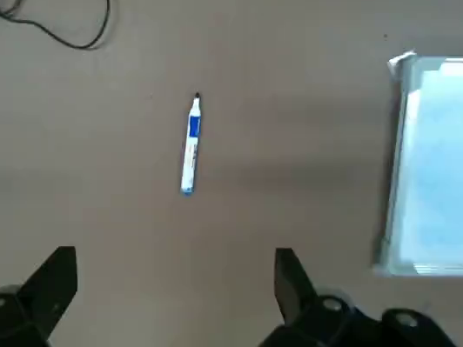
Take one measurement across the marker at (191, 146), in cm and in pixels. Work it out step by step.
Real size ~ 13.6 cm
Endpoints: (186, 194), (197, 93)
Apparent size = sqrt((197 - 186)**2 + (194 - 93)**2) = 102 px
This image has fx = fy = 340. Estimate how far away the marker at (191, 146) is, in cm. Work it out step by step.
Distance = focal length * real size / apparent size = 340 * 13.6 / 102 = 45.3 cm
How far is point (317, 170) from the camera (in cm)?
45.9
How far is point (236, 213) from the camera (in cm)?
47.1
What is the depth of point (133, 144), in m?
0.46
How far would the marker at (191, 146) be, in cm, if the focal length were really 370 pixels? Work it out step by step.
Distance = focal length * real size / apparent size = 370 * 13.6 / 102 = 49.3 cm
